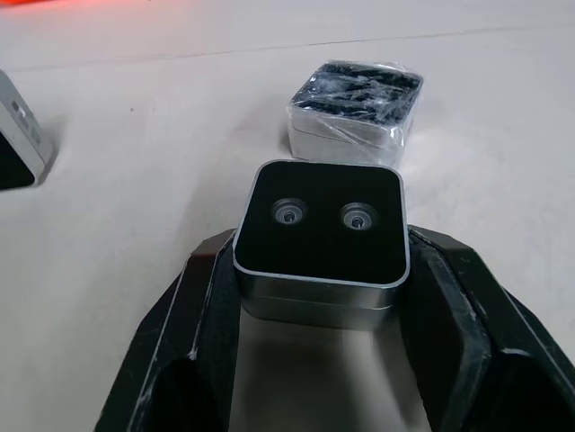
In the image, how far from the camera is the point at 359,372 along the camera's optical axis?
0.282 feet

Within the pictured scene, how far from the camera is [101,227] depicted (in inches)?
4.92

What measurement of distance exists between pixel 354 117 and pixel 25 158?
0.122m

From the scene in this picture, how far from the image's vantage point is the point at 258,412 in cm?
8.1

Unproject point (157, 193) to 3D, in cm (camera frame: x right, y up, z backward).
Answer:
(-4.8, 0.9, -13.6)

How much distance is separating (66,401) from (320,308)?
65 millimetres

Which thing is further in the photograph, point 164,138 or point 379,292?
point 164,138

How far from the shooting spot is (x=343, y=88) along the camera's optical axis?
13.3 cm

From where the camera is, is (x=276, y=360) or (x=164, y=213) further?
(x=164, y=213)

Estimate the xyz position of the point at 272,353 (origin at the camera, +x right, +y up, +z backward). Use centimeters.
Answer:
(-0.3, -3.5, -8.9)

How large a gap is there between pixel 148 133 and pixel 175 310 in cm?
12.1

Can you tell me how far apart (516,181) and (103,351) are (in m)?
0.146

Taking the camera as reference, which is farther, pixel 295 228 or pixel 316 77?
pixel 316 77

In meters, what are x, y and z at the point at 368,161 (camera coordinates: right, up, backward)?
(0.031, 0.019, -0.127)

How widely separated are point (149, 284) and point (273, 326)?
0.132ft

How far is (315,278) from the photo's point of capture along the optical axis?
7.8cm

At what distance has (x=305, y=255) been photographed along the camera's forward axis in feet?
0.268

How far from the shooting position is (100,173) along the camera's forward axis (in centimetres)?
14.5

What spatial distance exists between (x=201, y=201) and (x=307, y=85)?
5.9 centimetres

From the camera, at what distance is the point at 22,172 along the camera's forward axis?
134 mm

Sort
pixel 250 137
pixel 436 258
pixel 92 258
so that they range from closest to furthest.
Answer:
pixel 436 258
pixel 92 258
pixel 250 137

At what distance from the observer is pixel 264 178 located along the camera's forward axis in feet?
0.330

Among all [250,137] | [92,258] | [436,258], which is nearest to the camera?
[436,258]
